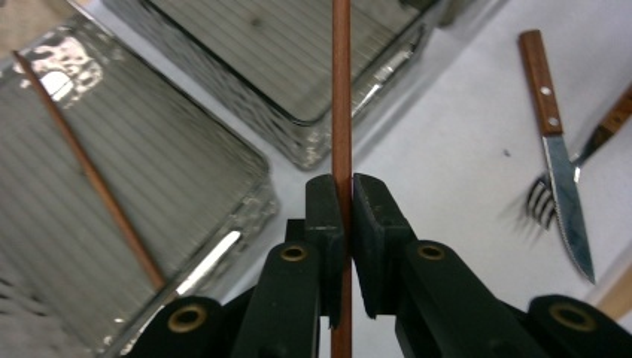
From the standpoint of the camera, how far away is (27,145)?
0.244 m

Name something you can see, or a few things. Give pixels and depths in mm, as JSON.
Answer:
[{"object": "chopstick", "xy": [342, 90], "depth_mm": 92}]

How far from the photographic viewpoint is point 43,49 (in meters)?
0.272

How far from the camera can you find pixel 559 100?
0.263 meters

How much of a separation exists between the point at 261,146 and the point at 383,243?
18.7 centimetres

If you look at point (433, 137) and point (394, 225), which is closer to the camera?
point (394, 225)

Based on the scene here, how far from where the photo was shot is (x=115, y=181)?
9.23 inches

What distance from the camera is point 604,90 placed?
0.874 ft

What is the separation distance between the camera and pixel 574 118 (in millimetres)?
258

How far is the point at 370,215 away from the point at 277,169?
6.60 inches

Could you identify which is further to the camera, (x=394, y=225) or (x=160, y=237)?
(x=160, y=237)

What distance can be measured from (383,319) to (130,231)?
181 mm

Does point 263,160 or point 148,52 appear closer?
point 263,160

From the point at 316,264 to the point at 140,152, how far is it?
0.733ft

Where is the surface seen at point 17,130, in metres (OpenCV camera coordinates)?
(-0.231, -0.038, 0.248)

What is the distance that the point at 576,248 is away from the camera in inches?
8.68

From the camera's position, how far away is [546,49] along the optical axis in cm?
27.9

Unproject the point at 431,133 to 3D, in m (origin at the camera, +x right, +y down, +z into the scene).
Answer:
(0.090, -0.036, 0.253)
